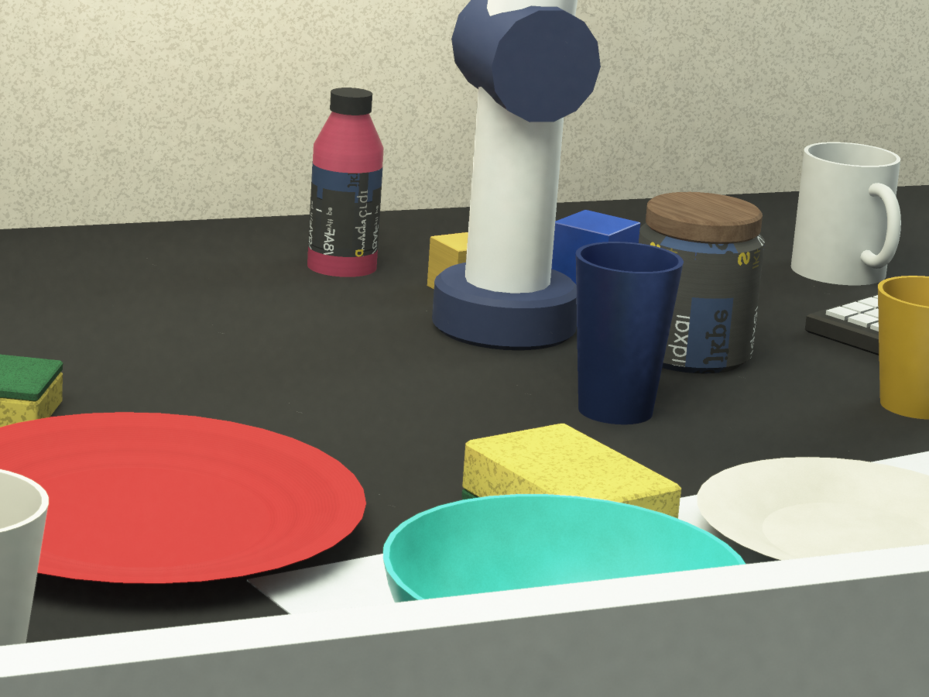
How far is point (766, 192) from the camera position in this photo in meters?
2.21

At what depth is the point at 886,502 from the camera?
1.53 meters

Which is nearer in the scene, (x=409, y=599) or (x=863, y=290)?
(x=409, y=599)

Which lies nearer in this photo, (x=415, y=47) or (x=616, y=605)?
(x=616, y=605)

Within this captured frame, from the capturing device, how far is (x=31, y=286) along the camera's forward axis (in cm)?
183.5

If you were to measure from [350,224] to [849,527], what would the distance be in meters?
0.53

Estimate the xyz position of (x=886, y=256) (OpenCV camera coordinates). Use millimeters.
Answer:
(310, -67, 1938)

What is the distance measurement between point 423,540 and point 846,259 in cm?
74.0

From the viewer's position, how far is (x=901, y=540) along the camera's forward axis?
1487mm

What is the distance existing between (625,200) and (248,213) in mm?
324

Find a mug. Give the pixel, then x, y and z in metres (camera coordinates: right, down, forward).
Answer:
(846, 214), at (0.283, -0.099, 1.955)

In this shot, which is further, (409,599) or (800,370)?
(800,370)

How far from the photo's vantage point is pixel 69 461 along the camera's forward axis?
1506 millimetres

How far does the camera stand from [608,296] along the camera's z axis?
1618mm

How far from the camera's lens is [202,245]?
6.420 ft

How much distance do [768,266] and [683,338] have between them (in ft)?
0.93

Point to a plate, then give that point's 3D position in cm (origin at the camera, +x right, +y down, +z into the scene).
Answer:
(817, 506), at (20.4, 9.2, 152.8)

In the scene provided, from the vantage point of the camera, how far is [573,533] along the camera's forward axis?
1.35m

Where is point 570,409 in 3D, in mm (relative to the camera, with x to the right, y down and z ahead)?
(67, 38, 1671)
